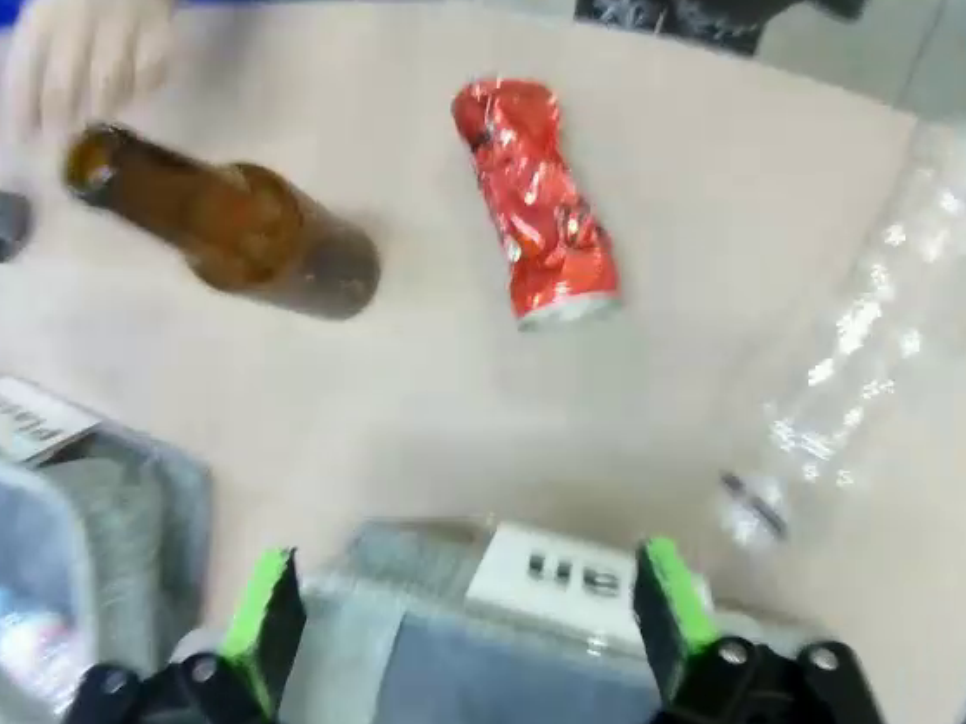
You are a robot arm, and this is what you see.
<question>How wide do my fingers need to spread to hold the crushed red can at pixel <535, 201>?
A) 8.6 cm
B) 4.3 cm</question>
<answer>B</answer>
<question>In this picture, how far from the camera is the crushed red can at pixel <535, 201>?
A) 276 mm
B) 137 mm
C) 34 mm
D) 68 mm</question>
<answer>A</answer>
